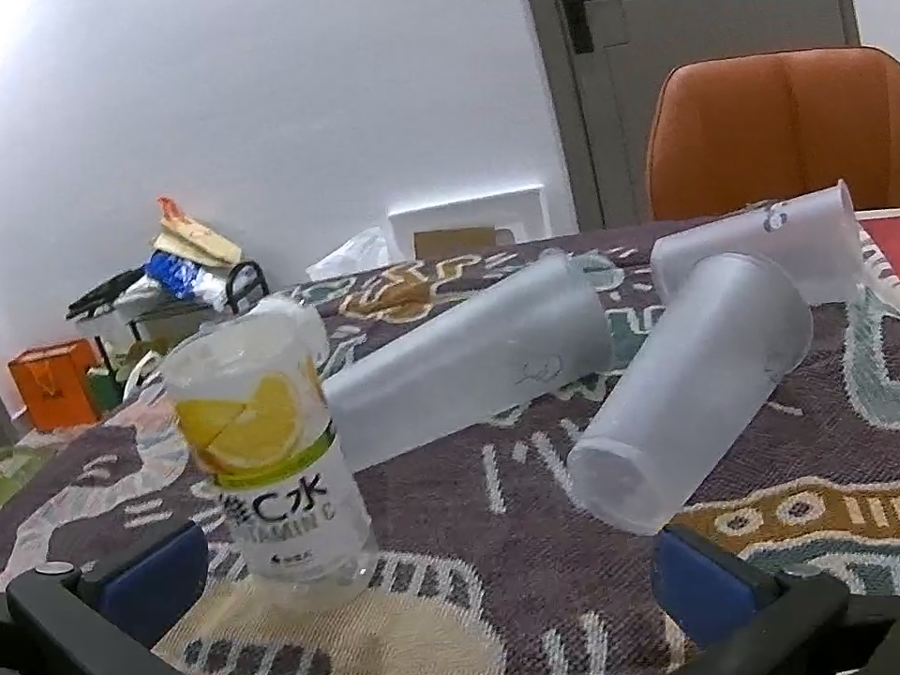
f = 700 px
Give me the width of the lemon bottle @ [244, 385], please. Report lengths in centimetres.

5.3 cm.

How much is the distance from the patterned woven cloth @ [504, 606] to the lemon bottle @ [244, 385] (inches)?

5.6 in.

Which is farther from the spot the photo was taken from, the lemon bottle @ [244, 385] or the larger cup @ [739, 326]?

The larger cup.

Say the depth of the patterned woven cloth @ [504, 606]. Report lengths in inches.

11.1 in.

